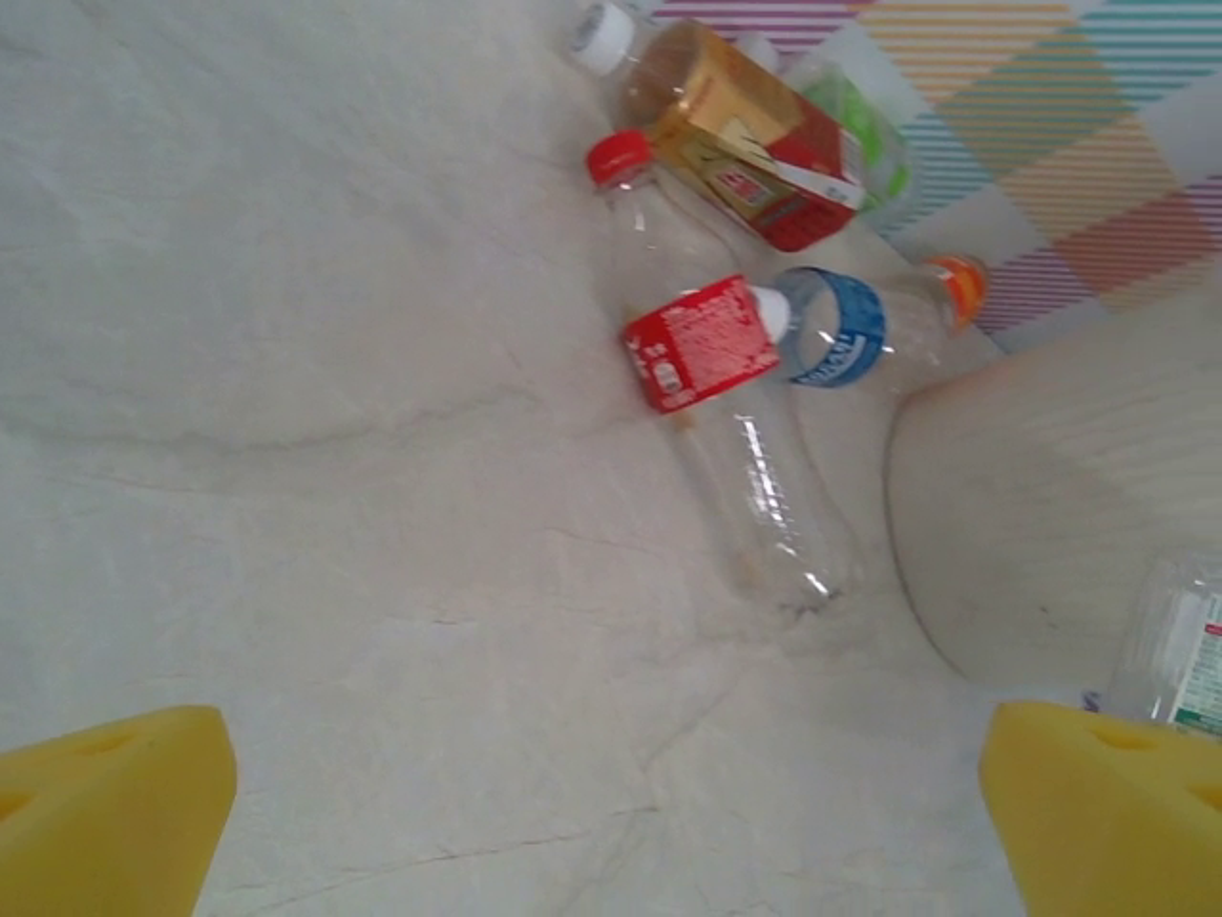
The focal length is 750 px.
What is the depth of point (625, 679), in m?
0.324
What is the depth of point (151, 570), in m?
0.221
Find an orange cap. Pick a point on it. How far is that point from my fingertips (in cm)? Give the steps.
Where the fingertips would meet: at (606, 744), depth ~ 9.3 cm
Orange cap: at (965, 276), depth ~ 50.4 cm
Ahead = object depth - fingertip depth = 50.4 - 9.3 = 41.1 cm
Right of the fingertips ~ 24.6 cm
Down from the fingertips ~ -16.0 cm
Total distance = sqrt(ahead**2 + right**2 + down**2) = sqrt(41.1**2 + 24.6**2 + (-16.0)**2) = 50.5 cm
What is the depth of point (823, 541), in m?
0.418
